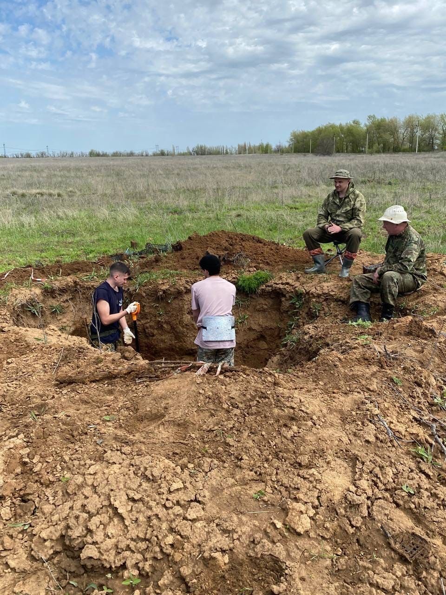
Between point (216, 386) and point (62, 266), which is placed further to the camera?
point (62, 266)

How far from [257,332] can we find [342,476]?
3.55 metres

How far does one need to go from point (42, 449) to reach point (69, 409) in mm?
442

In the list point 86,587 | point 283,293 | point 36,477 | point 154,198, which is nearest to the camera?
point 86,587

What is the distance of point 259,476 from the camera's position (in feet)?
7.47

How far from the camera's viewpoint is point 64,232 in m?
9.05

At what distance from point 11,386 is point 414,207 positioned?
1070 cm

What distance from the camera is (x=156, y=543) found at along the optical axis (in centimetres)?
194

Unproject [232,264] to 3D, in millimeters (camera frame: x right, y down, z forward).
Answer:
(162, -532, 6375)

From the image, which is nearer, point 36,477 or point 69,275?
point 36,477

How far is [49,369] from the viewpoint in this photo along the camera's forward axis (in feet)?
11.6

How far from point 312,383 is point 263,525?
4.44ft

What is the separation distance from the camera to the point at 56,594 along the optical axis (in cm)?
180

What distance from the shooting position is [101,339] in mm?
4551

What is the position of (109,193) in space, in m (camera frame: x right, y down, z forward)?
(-4.37, -3.99, 15.09)

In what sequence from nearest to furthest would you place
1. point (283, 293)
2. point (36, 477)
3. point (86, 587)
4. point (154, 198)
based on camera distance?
1. point (86, 587)
2. point (36, 477)
3. point (283, 293)
4. point (154, 198)

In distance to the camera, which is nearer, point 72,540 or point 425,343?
point 72,540

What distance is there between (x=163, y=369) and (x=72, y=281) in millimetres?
3078

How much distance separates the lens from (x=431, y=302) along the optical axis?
4.48 meters

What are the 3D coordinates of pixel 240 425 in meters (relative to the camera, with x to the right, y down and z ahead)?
(0.12, 0.86, 2.63)

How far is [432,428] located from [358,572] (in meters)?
1.19

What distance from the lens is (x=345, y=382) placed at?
309 cm

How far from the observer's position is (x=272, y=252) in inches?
265
